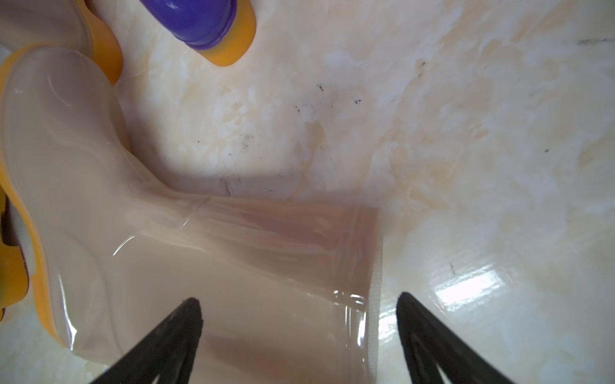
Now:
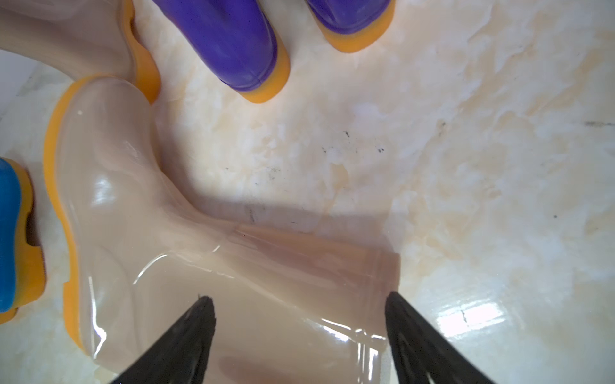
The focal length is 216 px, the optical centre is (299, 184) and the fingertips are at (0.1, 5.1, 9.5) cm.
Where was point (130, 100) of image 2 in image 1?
[80, 71]
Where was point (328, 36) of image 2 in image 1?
out of view
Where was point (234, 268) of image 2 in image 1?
[209, 241]
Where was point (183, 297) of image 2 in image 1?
[158, 278]
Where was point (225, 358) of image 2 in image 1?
[217, 339]
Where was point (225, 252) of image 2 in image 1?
[197, 227]
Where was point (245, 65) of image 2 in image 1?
[200, 15]
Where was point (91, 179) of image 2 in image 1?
[46, 162]
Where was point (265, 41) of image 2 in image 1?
out of view
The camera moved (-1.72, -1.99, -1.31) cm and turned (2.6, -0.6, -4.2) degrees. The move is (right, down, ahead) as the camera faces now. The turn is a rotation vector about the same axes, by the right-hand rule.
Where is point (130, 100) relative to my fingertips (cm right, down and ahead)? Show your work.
In image 1: (80, 71)
Lens distortion: small
Without the rotation = (80, 71) rotated by (-2.6, 0.6, 4.2) degrees = (98, 69)
Shift in x = 98 - 130 = -32 px
Pixels from centre = 98 - 299 = -201 px
Depth = (focal length * move right - pixels from centre * move ahead) / shift = (216 * (-1.72) - (-201) * (-1.31)) / (-32) = (-371.52 - 263.31) / (-32) = -634.83 / (-32) = 19.8 cm
Right of the camera: about -15.6 cm
Down from the camera: about -7.1 cm
From the fingertips = (right, down, depth) - fingertips = (-15.6, -7.1, 19.8) - (0.1, 5.1, 9.5) = (-15.7, -12.2, 10.3) cm
Between the fingers? no
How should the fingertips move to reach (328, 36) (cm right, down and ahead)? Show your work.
In image 1: out of view, so can't triangulate
Estimated depth: about 17.9 cm
Right of the camera: about 2.4 cm
Down from the camera: about -11.5 cm
From the fingertips = (right, down, depth) - fingertips = (2.4, -11.5, 17.9) - (0.1, 5.1, 9.5) = (2.3, -16.6, 8.4) cm
Between the fingers? no
